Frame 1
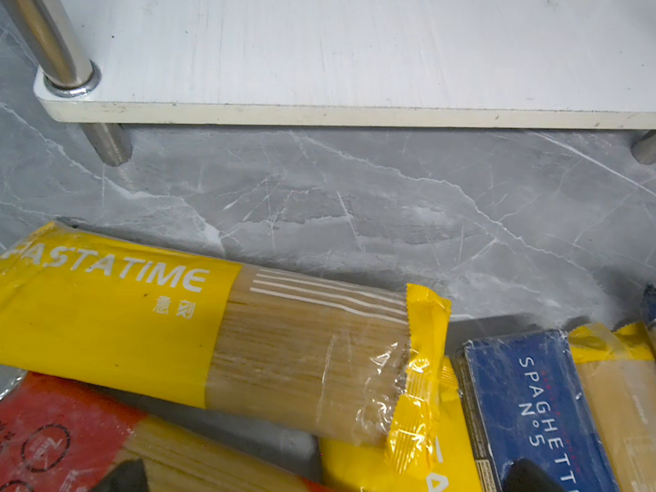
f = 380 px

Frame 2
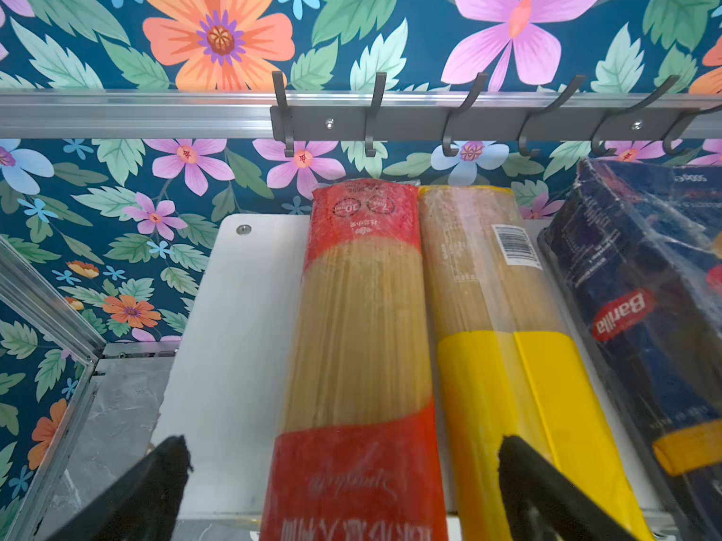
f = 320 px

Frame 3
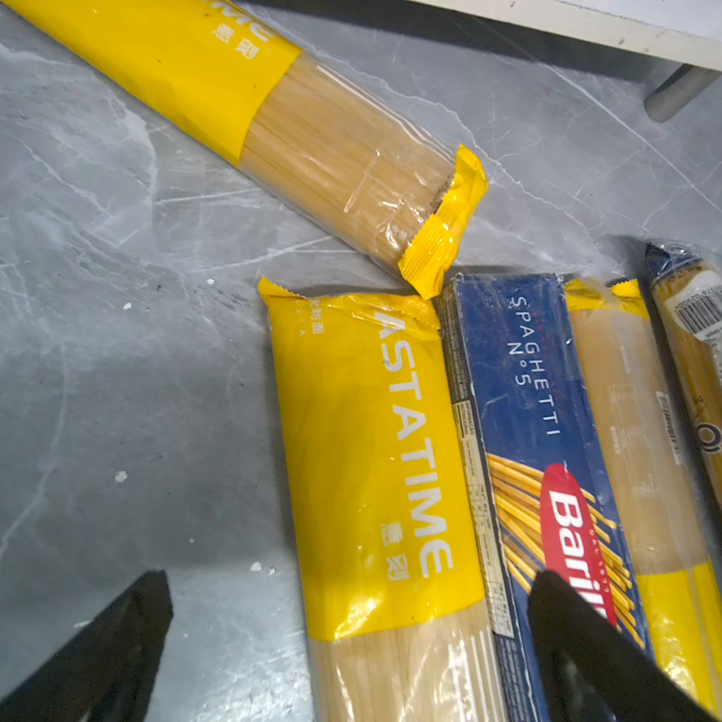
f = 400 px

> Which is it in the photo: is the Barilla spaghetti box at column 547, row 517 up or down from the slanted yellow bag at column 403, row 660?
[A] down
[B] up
B
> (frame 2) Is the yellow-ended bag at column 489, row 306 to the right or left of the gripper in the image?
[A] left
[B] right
B
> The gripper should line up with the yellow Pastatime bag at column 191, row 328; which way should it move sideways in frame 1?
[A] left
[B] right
A
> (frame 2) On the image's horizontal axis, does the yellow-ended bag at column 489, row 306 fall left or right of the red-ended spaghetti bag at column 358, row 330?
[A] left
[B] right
B
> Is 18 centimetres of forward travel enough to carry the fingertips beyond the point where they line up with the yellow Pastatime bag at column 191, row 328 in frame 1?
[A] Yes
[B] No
A
